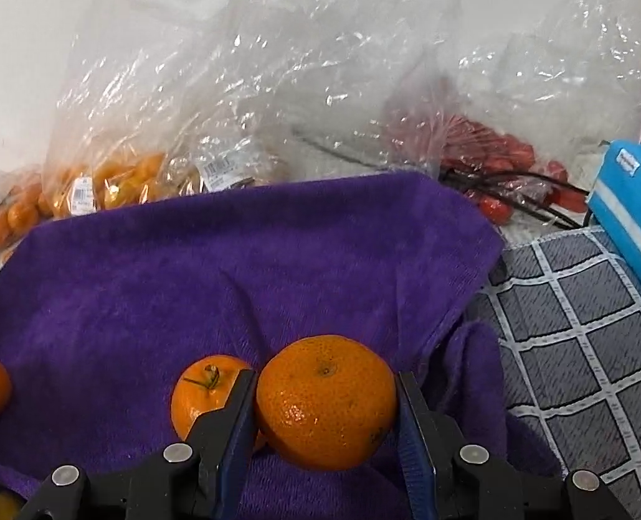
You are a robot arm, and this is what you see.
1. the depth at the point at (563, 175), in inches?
9.9
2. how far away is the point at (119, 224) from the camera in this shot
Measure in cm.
25.9
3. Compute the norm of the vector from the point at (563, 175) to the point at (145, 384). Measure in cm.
31.7
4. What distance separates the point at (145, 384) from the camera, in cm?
17.8
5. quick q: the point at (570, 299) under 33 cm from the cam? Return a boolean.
true
